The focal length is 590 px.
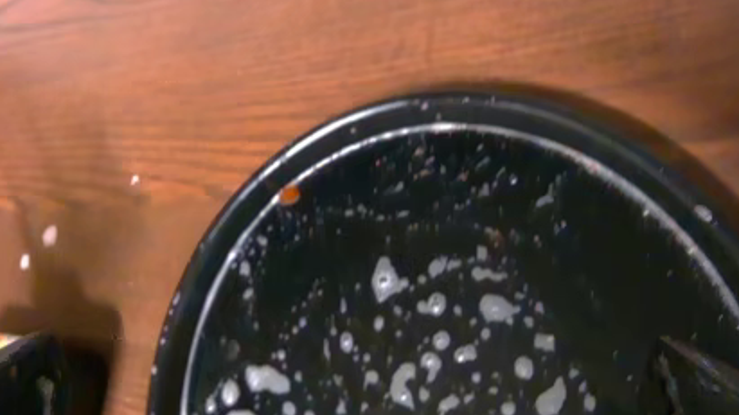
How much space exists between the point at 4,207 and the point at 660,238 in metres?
0.581

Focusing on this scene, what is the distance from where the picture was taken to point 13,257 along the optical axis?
538 mm

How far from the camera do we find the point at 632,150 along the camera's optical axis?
0.927 feet

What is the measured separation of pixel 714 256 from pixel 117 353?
1.301 ft

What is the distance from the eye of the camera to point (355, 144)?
0.373 metres

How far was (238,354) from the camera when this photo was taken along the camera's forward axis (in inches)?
15.13

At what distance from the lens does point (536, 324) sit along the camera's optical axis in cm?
30.0

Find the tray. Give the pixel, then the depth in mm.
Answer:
(623, 282), 285 mm

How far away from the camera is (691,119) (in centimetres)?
29.1

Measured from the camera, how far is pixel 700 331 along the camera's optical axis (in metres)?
0.265

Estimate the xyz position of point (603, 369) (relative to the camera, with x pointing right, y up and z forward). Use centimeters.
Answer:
(10.9, -7.5, 28.1)

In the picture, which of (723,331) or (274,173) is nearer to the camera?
(723,331)

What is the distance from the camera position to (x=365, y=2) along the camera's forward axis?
1.346 feet

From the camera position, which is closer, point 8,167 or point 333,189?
point 333,189

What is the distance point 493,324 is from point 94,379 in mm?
314

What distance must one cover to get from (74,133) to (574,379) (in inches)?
19.00

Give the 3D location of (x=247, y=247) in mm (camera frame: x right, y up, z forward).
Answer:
(-84, -27, 401)

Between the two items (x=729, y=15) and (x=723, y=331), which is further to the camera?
(x=729, y=15)
